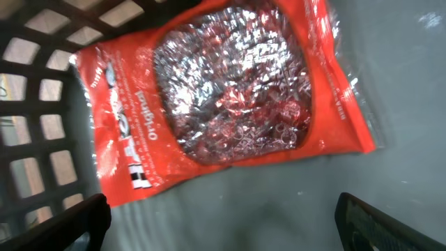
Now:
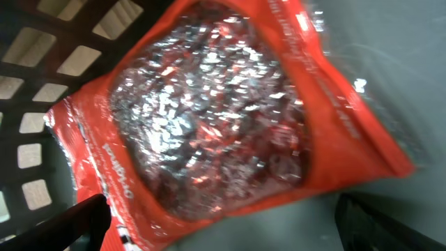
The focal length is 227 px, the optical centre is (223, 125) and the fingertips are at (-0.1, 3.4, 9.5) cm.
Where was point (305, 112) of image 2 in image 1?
[311, 95]
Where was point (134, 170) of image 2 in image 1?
[164, 117]
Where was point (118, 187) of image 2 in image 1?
[142, 129]
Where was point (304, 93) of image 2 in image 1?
[315, 80]
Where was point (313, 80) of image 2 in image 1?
[324, 72]
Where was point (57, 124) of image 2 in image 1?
[83, 66]
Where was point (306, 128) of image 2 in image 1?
[308, 107]
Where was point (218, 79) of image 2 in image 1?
[252, 56]
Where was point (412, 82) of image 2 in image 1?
[388, 87]
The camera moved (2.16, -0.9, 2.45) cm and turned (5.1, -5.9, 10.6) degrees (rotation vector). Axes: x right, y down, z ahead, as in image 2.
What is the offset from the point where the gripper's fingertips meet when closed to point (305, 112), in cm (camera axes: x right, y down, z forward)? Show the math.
In image 1: (311, 95)
Lens distortion: small
Corrected for the turn = (311, 95) rotated by (-5.1, 5.9, -10.6) degrees = (332, 96)
Disparity in x = 332 − 305 = 27 px
Pixels from centre = 332 − 223 = 109 px
Depth = (focal length × move right − pixels from centre × move ahead) / disparity = (227 × 2.16 − 109 × 2.45) / 27 = (490.32 − 267.05) / 27 = 223.27 / 27 = 8.3 cm
Right of the camera = (x − centre x) × depth / focal length = (305 − 223) × 8.3 / 227 = 3.0 cm
Down from the camera = (y − centre y) × depth / focal length = (112 − 125) × 8.3 / 227 = -0.5 cm
Offset = (right, down, depth) − fingertips = (3.0, -0.5, 8.3) − (-0.1, 3.4, 9.5) = (3.1, -3.9, -1.2) cm
Would the fingertips close on that exact spot? no
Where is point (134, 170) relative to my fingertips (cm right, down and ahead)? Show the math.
In image 1: (164, 117)
Lens distortion: small
Corrected for the turn = (164, 117) rotated by (-5.1, 5.9, -10.6) degrees = (190, 146)
Disparity in x = 190 − 134 = 56 px
Pixels from centre = 190 − 223 = -33 px
Depth = (focal length × move right − pixels from centre × move ahead) / disparity = (227 × 2.16 − (-33) × 2.45) / 56 = (490.32 − (-80.85)) / 56 = 571.17 / 56 = 10.2 cm
Right of the camera = (x − centre x) × depth / focal length = (134 − 223) × 10.2 / 227 = -4.0 cm
Down from the camera = (y − centre y) × depth / focal length = (170 − 125) × 10.2 / 227 = 2.0 cm
Offset = (right, down, depth) − fingertips = (-4.0, 2.0, 10.2) − (-0.1, 3.4, 9.5) = (-3.9, -1.4, 0.7) cm
Would the fingertips close on that exact spot? maybe
